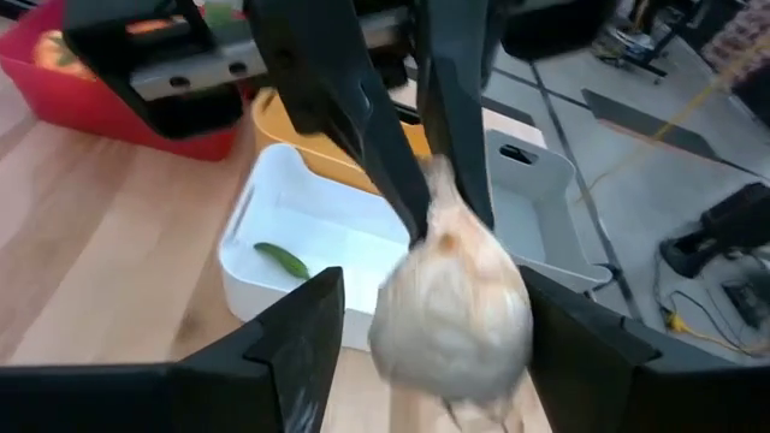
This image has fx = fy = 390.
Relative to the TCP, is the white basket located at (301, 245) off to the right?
no
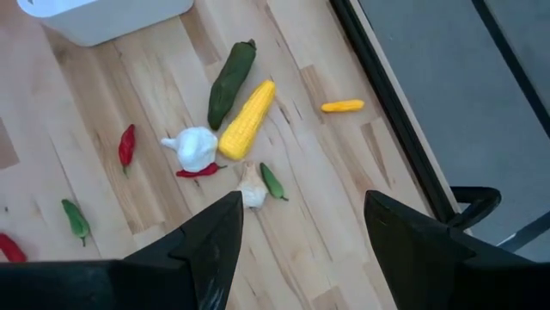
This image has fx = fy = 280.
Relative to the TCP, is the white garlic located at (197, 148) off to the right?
no
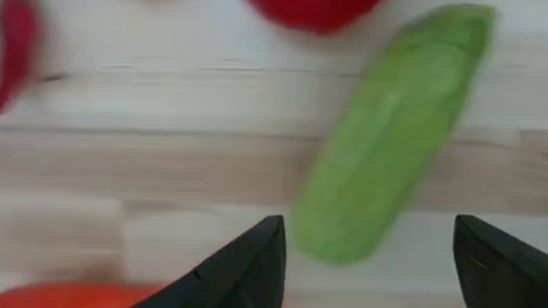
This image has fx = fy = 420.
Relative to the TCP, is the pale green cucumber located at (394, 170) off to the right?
yes
